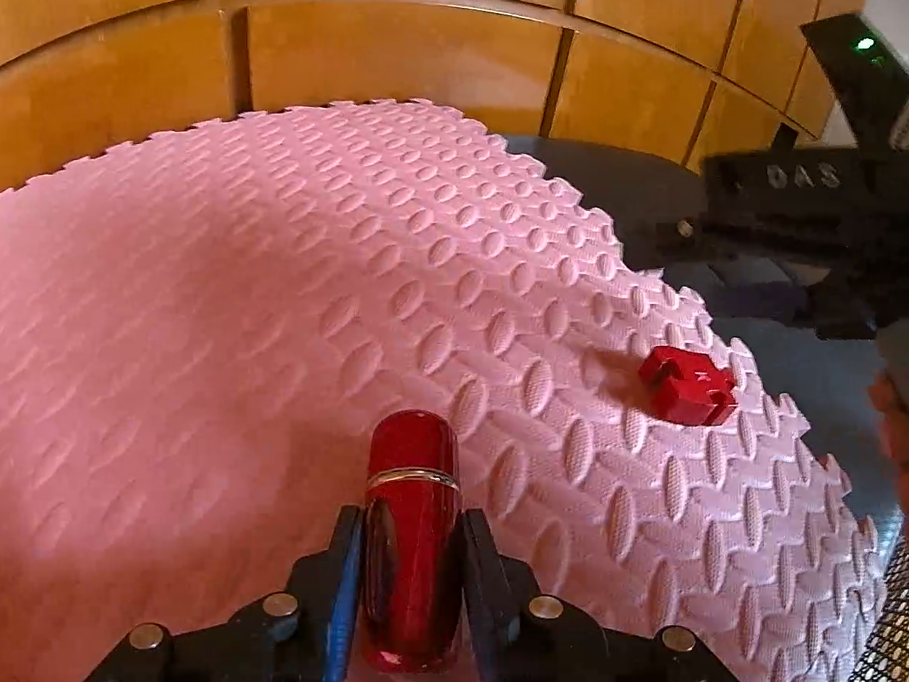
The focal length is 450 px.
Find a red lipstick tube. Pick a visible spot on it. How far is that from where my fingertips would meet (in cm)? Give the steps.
Where the fingertips would meet: at (409, 520), depth ≈ 13.1 cm
Red lipstick tube: at (414, 494), depth ≈ 11.0 cm
Forward = object depth − fingertip depth = 11.0 − 13.1 = -2.1 cm
Right of the fingertips ≈ 0.1 cm
Down from the fingertips ≈ -1.2 cm
Total distance = √(forward² + right² + down²) = √((-2.1)² + 0.1² + (-1.2)²) = 2.4 cm
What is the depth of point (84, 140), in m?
0.284
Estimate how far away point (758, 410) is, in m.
0.178
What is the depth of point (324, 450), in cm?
14.4
